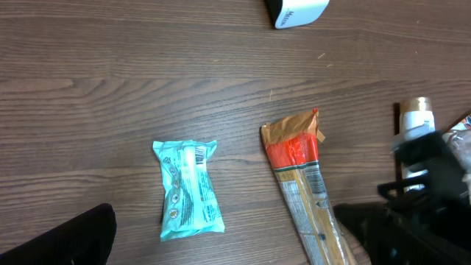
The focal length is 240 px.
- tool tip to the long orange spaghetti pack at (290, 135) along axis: 22 centimetres
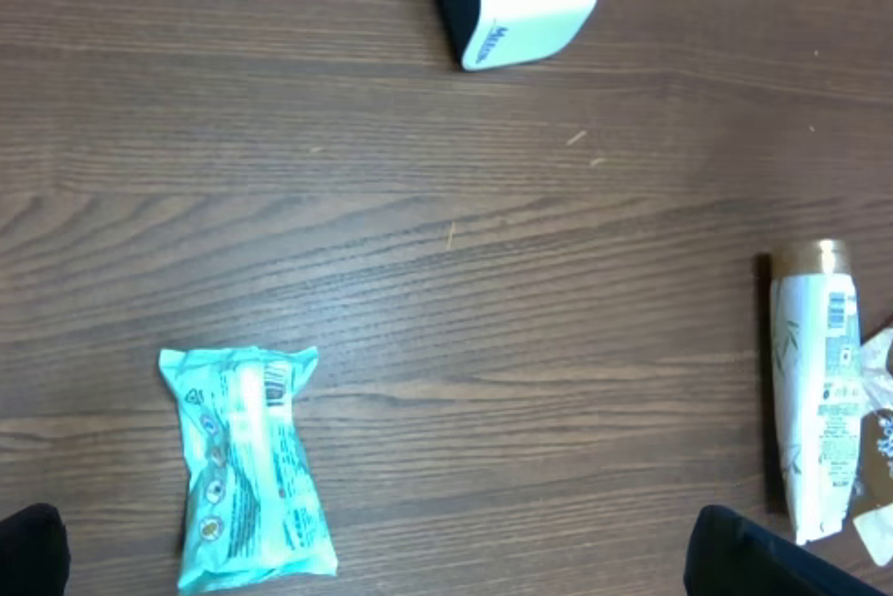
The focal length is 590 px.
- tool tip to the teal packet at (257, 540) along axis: 15 centimetres
